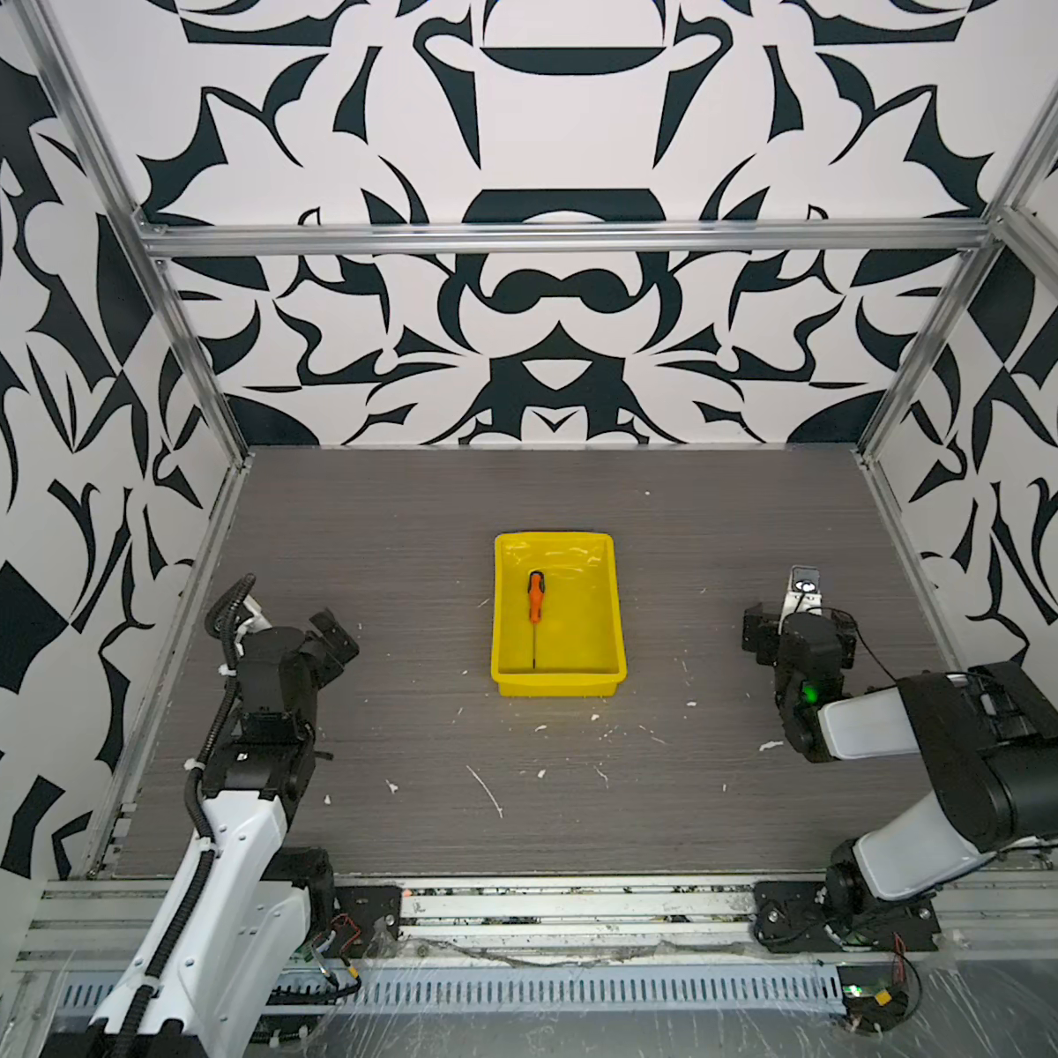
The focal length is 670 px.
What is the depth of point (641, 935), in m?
0.747
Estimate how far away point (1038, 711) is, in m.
0.502
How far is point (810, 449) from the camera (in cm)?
124.8
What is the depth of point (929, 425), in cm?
111.6
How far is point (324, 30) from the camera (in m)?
0.769
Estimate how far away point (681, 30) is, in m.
0.775
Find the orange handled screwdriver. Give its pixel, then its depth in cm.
(535, 585), 101.9 cm
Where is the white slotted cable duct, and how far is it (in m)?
(709, 989), 0.716 m
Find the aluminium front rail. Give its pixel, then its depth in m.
(1002, 919), 0.769 m
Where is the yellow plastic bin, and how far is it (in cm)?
(556, 625), 99.6 cm
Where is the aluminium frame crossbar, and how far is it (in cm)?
(148, 237), 93.3 cm
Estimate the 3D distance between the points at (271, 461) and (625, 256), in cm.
74.0
